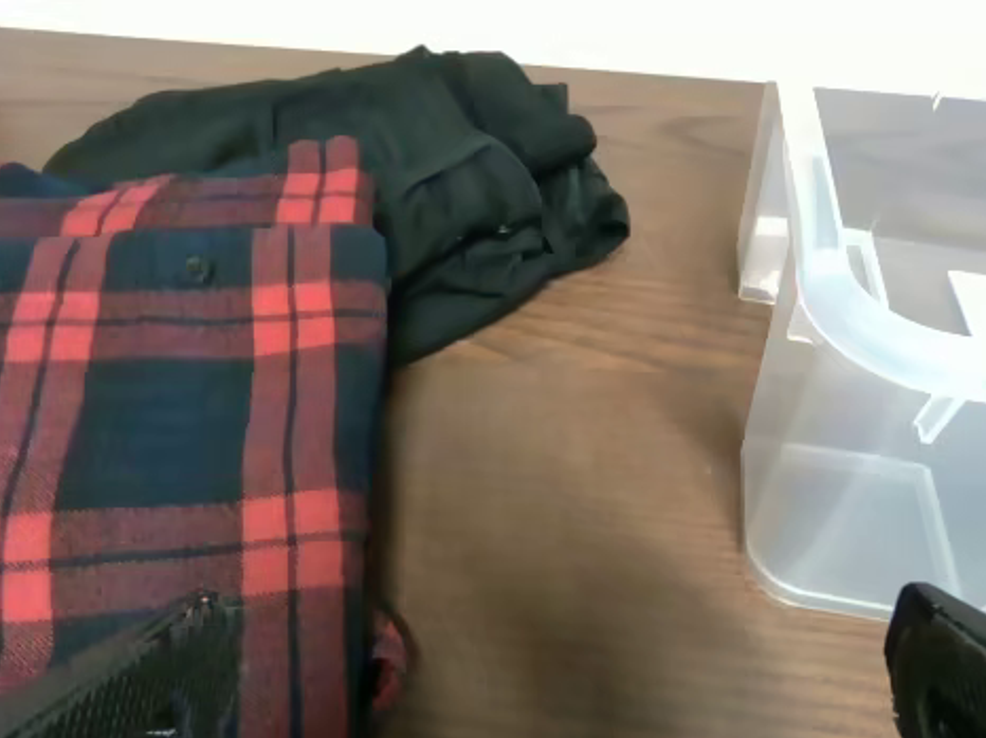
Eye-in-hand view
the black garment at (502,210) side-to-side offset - Left 2.1 centimeters
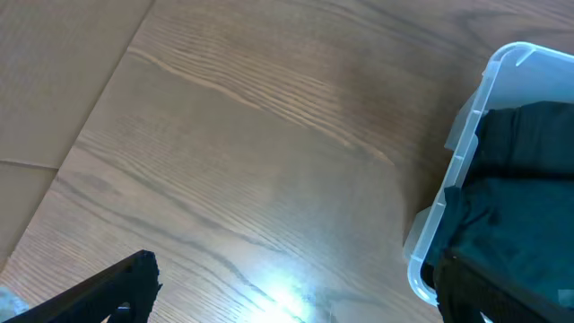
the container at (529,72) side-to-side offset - Right 26.9 centimeters
